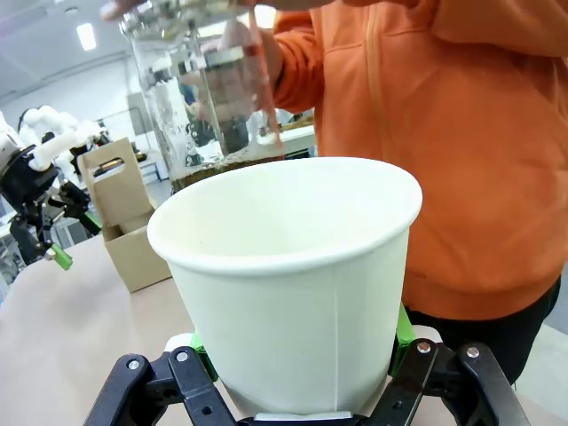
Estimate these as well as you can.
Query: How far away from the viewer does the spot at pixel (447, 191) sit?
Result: 25.3 centimetres
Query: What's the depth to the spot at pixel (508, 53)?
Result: 18.8 centimetres
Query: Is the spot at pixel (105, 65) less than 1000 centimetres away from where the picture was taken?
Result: yes
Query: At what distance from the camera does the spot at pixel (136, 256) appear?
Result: 44.4 centimetres
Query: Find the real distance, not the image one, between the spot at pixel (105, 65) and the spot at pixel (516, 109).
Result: 661.5 centimetres
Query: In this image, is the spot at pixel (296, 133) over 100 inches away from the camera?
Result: no
